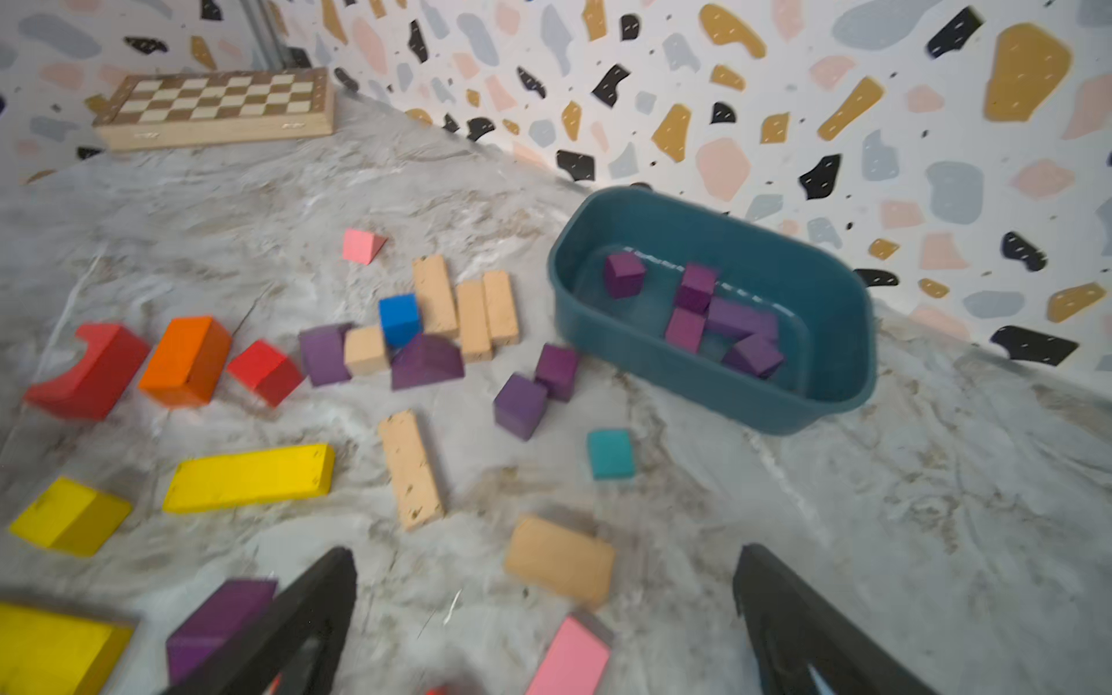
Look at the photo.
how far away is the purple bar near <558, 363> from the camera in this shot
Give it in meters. The purple bar near <558, 363> sits about 0.297 m away.
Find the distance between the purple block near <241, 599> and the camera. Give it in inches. Approximately 8.4 in.
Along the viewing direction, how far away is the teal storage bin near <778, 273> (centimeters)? The teal storage bin near <778, 273> sits about 36.2 cm away.
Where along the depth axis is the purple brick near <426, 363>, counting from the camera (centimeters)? Maybe 29.6 cm.
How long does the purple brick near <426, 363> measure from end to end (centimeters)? Somewhere around 5.5 cm.
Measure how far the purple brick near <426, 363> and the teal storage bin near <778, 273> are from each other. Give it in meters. Looks like 0.321 m.
